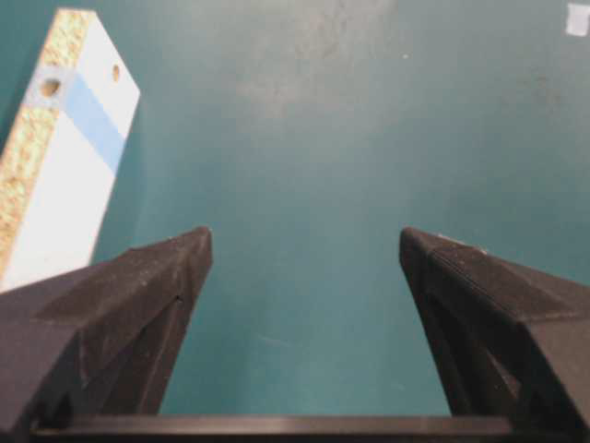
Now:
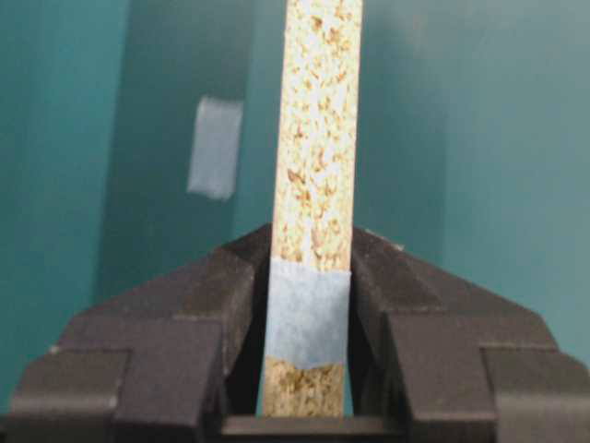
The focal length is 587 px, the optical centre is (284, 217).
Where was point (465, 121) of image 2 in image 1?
[309, 164]
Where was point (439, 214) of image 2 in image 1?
[280, 239]
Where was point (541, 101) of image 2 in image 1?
[372, 152]
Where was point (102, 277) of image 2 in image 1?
out of view
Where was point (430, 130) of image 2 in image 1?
[280, 169]
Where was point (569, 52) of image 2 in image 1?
[397, 116]
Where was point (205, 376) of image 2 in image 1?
on the gripper
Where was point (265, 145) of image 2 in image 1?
[137, 172]
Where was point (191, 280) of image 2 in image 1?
on the gripper
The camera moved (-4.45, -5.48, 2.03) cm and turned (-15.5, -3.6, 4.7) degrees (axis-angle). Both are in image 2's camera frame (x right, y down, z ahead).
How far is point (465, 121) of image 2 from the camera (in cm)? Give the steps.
In image 1: (309, 164)
Lens distortion: small
Corrected for the turn = (309, 164) rotated by (15.5, 3.6, -4.7) degrees = (338, -9)
Disparity in y = -9 - 121 = -130 px
Pixels from centre = -9 - 217 = -226 px
Depth = (focal length * move down - pixels from centre * move ahead) / disparity = (587 * (-5.48) - (-226) * 2.03) / (-130) = (-3216.76 - (-458.78)) / (-130) = -2757.98 / (-130) = 21.2 cm
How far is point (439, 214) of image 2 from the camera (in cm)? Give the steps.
In image 1: (280, 239)
Lens distortion: small
Corrected for the turn = (280, 239) rotated by (15.5, 3.6, -4.7) degrees = (313, 76)
Disparity in y = 76 - 214 = -138 px
Pixels from centre = 76 - 217 = -141 px
Depth = (focal length * move down - pixels from centre * move ahead) / disparity = (587 * (-5.48) - (-141) * 2.03) / (-138) = (-3216.76 - (-286.23)) / (-138) = -2930.53 / (-138) = 21.2 cm
